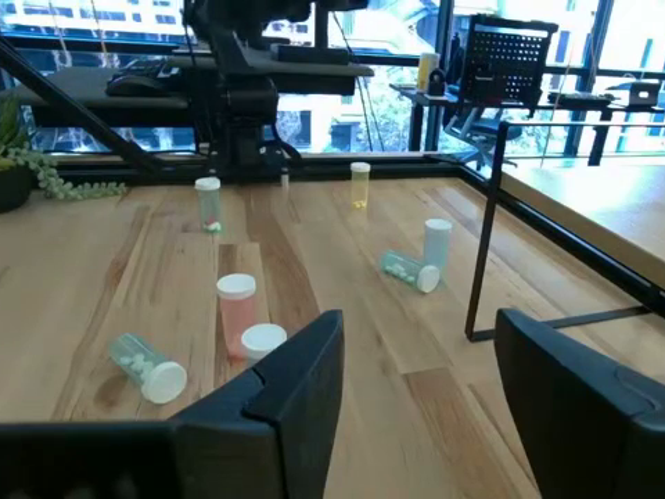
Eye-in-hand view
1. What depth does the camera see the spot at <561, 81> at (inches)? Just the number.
147.2
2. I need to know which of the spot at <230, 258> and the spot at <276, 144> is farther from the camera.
spot at <276, 144>
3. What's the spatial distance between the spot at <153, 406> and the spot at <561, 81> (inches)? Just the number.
171.3
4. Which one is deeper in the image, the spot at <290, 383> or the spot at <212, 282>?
spot at <212, 282>
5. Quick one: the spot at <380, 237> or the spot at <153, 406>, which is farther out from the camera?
spot at <380, 237>
